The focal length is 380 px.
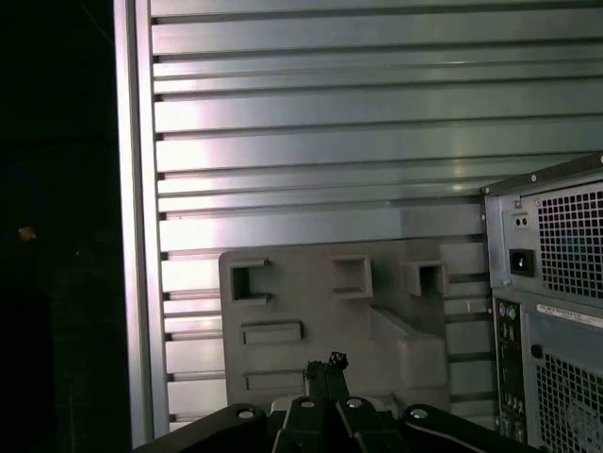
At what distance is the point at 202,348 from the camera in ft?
1.196

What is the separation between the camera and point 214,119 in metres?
0.373

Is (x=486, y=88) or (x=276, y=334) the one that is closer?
(x=276, y=334)

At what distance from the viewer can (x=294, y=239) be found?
36.9 cm

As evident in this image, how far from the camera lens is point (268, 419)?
0.115 metres

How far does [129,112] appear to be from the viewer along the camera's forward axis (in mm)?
369

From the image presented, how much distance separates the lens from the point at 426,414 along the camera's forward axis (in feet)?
0.363

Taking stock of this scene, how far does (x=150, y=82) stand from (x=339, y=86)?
19.0cm

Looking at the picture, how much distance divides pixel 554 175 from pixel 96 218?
121.1cm

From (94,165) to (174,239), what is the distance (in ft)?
3.192

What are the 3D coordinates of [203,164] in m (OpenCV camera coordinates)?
(-0.097, -0.066, 0.371)

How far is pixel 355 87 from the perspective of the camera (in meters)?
0.376

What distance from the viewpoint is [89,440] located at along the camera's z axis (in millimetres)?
1138

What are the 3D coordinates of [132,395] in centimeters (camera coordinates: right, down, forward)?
(-16.4, 16.0, 36.2)

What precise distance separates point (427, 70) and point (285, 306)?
277 mm

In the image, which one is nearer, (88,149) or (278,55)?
(278,55)

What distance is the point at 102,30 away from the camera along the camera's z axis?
1174 millimetres

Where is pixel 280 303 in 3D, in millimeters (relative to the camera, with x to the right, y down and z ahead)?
(-19, 69, 361)

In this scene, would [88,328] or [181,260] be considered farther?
[88,328]

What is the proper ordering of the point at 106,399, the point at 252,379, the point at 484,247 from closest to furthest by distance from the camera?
the point at 252,379, the point at 484,247, the point at 106,399

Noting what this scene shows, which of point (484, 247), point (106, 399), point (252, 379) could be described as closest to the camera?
point (252, 379)

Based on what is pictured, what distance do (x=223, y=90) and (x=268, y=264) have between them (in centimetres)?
18.1

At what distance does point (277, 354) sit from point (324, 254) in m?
0.106
